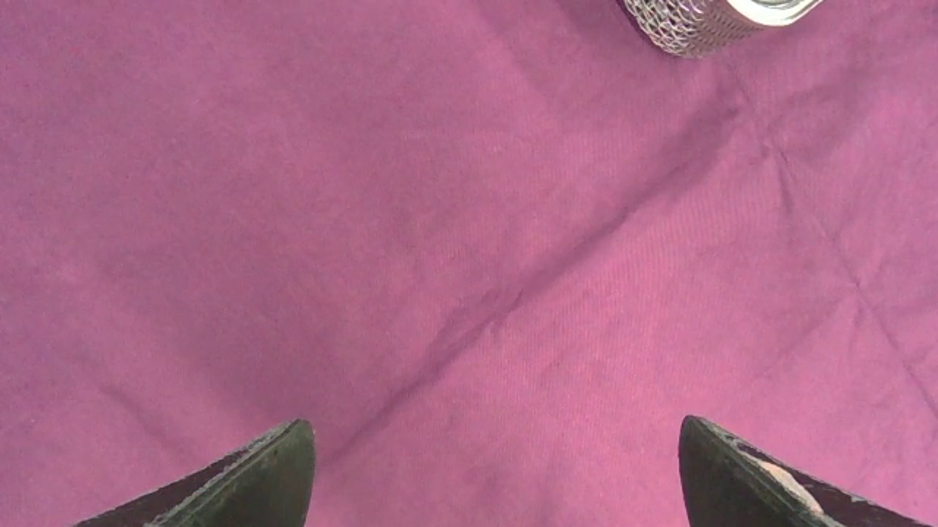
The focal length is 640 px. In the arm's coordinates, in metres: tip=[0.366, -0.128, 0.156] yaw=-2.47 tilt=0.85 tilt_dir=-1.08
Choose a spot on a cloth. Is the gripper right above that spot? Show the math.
Cloth: pixel (476, 234)
Where the gripper would land: (434, 379)
Error right in the image ≈ 0.019 m
Error up in the image ≈ 0.065 m
Image right, in the arm's axes = (cos(yaw), sin(yaw)) = (cos(-2.47), sin(-2.47)) = (-0.783, -0.622)
Image up, in the arm's axes = (-sin(yaw), cos(yaw)) = (0.622, -0.783)
Move = error right × image right + error up × image up = 0.019 × (-0.783, -0.622) + 0.065 × (0.622, -0.783) = (0.026, -0.063) m
New position = tip + move = (0.366, -0.128) + (0.026, -0.063) = (0.392, -0.191) m
Distance to move = √(0.026² + (-0.063)²) = 0.068 m
Lined up (within 0.02 m)? 0.068 ≥ 0.02, so no
